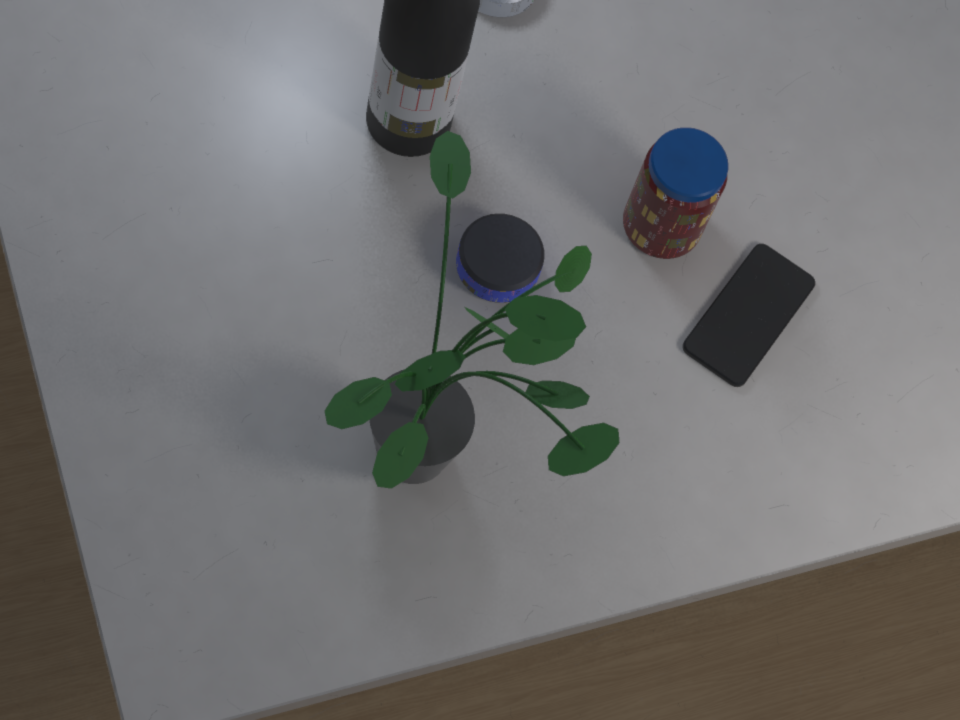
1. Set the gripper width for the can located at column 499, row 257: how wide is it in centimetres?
It's about 8 centimeters across.
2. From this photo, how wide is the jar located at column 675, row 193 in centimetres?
I'd put it at 8 centimeters.
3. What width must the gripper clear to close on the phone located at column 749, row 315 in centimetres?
Best guess: 7 centimeters.
